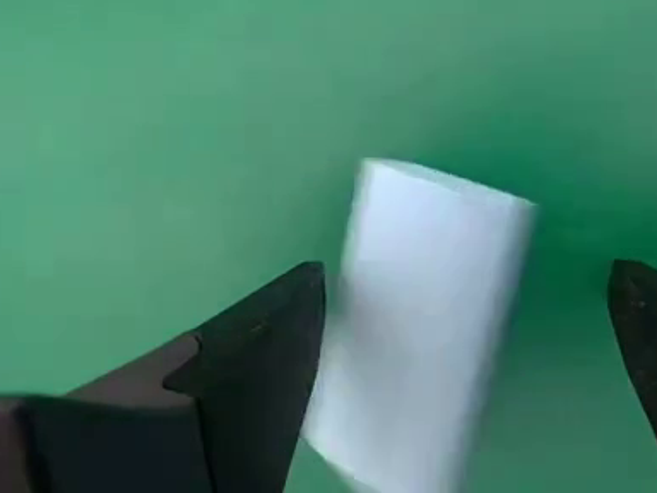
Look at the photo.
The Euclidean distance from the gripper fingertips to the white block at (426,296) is 0.014 meters.
